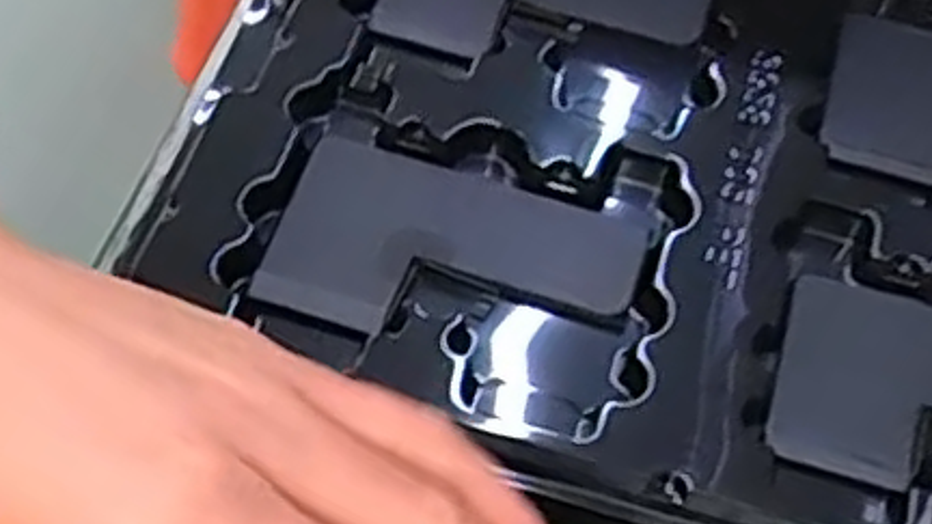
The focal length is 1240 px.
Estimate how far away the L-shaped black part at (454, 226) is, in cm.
33.0
